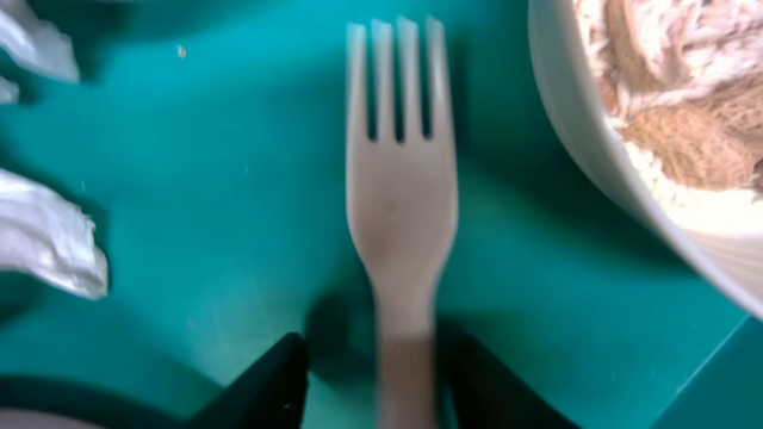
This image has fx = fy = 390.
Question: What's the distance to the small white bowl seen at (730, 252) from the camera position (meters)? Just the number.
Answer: 0.076

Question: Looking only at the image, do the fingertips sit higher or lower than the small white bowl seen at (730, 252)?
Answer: lower

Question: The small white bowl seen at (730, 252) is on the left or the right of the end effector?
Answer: right

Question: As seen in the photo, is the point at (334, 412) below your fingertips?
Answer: yes

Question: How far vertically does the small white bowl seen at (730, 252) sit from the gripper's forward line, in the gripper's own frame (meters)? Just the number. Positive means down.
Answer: -0.032

